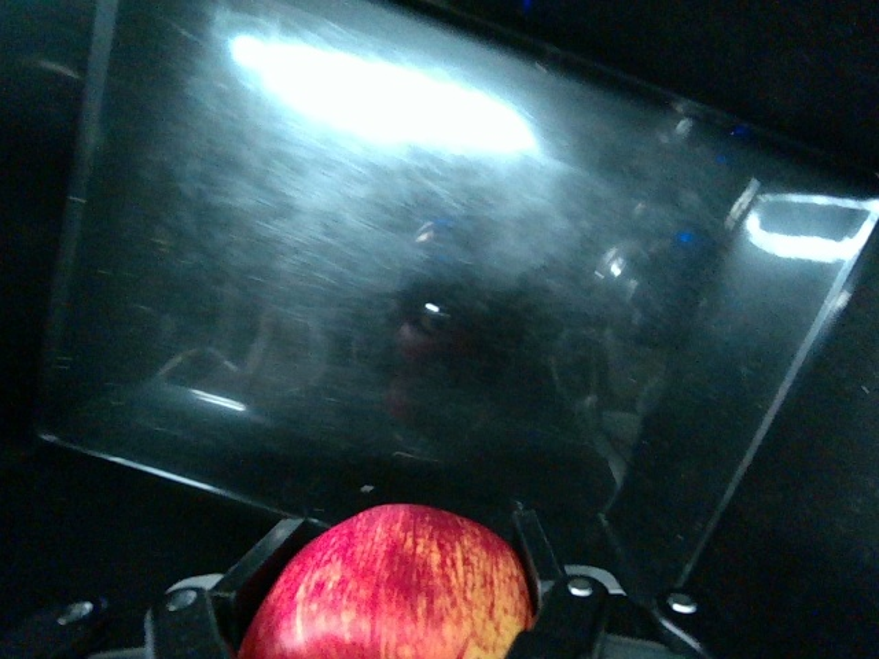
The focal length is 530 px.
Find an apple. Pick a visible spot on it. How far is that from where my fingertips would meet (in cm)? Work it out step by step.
Where the fingertips would meet: pixel (410, 536), depth ~ 16.4 cm
Apple: pixel (404, 582), depth ~ 10.9 cm
Forward = object depth - fingertip depth = 10.9 - 16.4 = -5.5 cm
Right of the fingertips ~ 0.2 cm
Down from the fingertips ~ -1.2 cm
Total distance = sqrt(forward**2 + right**2 + down**2) = sqrt((-5.5)**2 + 0.2**2 + (-1.2)**2) = 5.6 cm
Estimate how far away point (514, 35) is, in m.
0.186
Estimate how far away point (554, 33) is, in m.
0.177
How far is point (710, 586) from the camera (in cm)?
23.0
